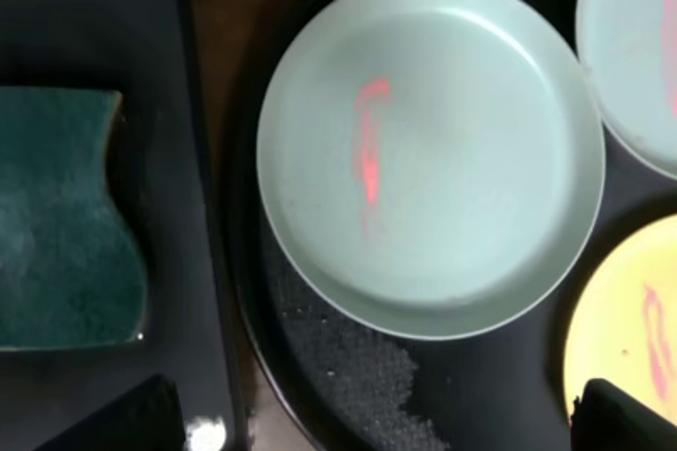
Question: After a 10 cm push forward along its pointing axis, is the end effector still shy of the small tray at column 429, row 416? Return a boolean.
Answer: true

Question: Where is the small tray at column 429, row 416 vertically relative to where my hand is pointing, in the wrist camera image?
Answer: down 15.8 cm

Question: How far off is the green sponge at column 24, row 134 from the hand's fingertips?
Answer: ~21.1 cm

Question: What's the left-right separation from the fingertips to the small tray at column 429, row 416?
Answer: right 2.9 cm

